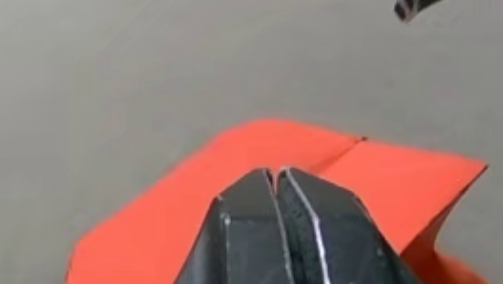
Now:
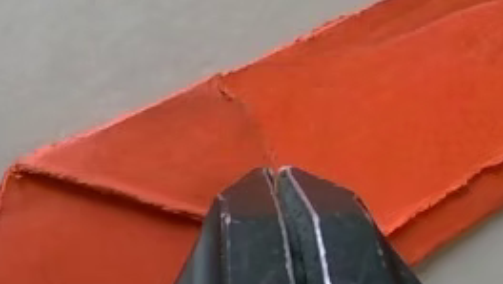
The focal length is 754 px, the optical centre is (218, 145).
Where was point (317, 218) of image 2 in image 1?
on the gripper
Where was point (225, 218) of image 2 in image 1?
on the gripper
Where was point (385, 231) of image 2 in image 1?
on the gripper
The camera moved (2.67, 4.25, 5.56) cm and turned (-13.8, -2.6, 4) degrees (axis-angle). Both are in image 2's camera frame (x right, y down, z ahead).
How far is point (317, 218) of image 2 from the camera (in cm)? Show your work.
Same point in image 1: it moves with the camera, so can't triangulate
Depth by eye ≈ 7.8 cm
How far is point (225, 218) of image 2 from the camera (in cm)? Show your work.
Same point in image 1: it moves with the camera, so can't triangulate
Depth by eye ≈ 8.4 cm
